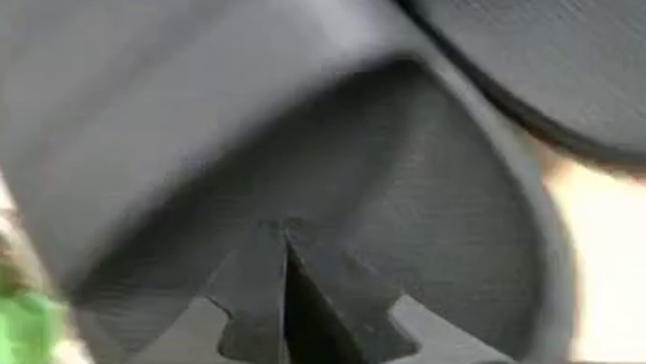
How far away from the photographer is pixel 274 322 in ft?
0.225

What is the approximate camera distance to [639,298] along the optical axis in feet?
0.790

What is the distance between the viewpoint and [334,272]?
0.276ft

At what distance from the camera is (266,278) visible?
3.15 inches

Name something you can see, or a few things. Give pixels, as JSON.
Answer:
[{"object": "black slide", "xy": [183, 47]}]

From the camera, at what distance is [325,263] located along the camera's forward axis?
0.285ft
